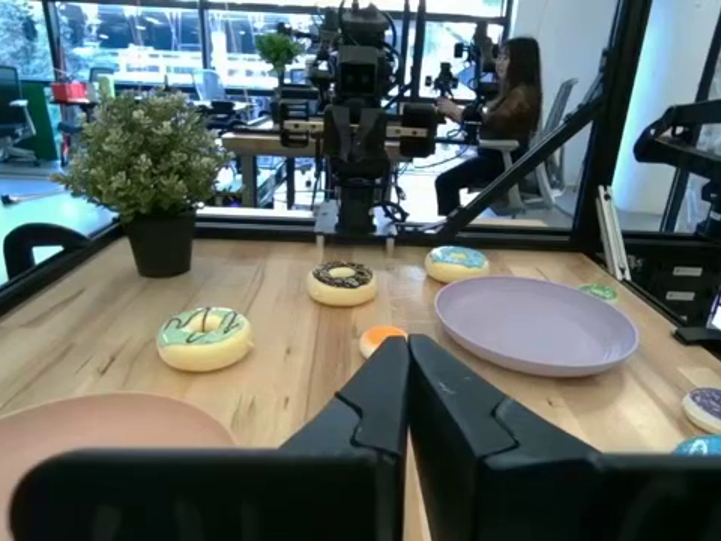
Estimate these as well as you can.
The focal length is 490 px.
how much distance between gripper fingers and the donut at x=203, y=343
0.333 meters.
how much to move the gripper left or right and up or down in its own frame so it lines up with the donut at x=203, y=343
Left by 0.147 meters and down by 0.136 meters.
